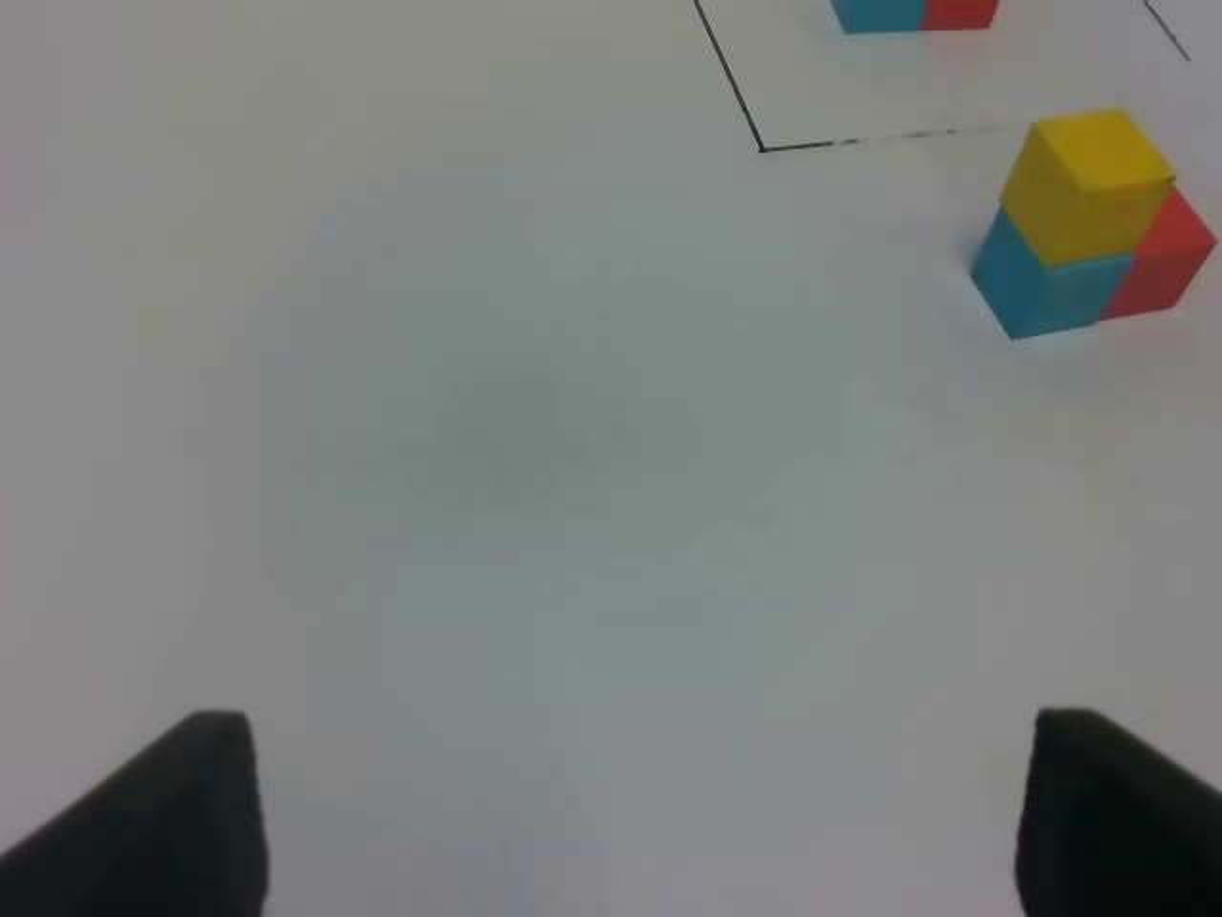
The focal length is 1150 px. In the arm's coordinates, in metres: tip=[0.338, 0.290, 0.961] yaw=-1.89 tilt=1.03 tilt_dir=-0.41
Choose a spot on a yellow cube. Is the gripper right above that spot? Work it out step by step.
Yellow cube: pixel (1089, 186)
Spot straight below the gripper: below the picture
Error right in the picture ≈ 0.185 m
Error up in the picture ≈ 0.269 m
Picture right, in the arm's axes = (cos(yaw), sin(yaw)) = (cos(-1.89), sin(-1.89)) = (-0.314, -0.949)
Picture up, in the arm's axes = (-sin(yaw), cos(yaw)) = (0.949, -0.314)
Move = error right * picture right + error up * picture up = 0.185 * (-0.314, -0.949) + 0.269 * (0.949, -0.314) = (0.197, -0.260) m
Target = tip + move = (0.338, 0.290) + (0.197, -0.260) = (0.535, 0.030) m
Length of the move = sqrt(0.197^2 + (-0.260)^2) = 0.326 m
Lined up (within 0.02 m)? 0.326 >= 0.02, so no
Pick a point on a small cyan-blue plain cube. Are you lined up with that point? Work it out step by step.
Small cyan-blue plain cube: pixel (1033, 297)
Spot straight below the gripper: below the picture
Error right in the picture ≈ 0.190 m
Error up in the picture ≈ 0.267 m
Picture right, in the arm's axes = (cos(yaw), sin(yaw)) = (cos(-1.89), sin(-1.89)) = (-0.314, -0.949)
Picture up, in the arm's axes = (-sin(yaw), cos(yaw)) = (0.949, -0.314)
Move = error right * picture right + error up * picture up = 0.190 * (-0.314, -0.949) + 0.267 * (0.949, -0.314) = (0.194, -0.264) m
Target = tip + move = (0.338, 0.290) + (0.194, -0.264) = (0.532, 0.026) m
Length of the move = sqrt(0.194^2 + (-0.264)^2) = 0.328 m
Lined up (within 0.02 m)? 0.328 >= 0.02, so no
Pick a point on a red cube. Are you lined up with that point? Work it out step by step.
Red cube: pixel (1177, 243)
Spot straight below the gripper: below the picture
Error right in the picture ≈ 0.242 m
Error up in the picture ≈ 0.282 m
Picture right, in the arm's axes = (cos(yaw), sin(yaw)) = (cos(-1.89), sin(-1.89)) = (-0.314, -0.949)
Picture up, in the arm's axes = (-sin(yaw), cos(yaw)) = (0.949, -0.314)
Move = error right * picture right + error up * picture up = 0.242 * (-0.314, -0.949) + 0.282 * (0.949, -0.314) = (0.192, -0.318) m
Target = tip + move = (0.338, 0.290) + (0.192, -0.318) = (0.530, -0.028) m
Length of the move = sqrt(0.192^2 + (-0.318)^2) = 0.371 m
Lined up (within 0.02 m)? 0.371 >= 0.02, so no
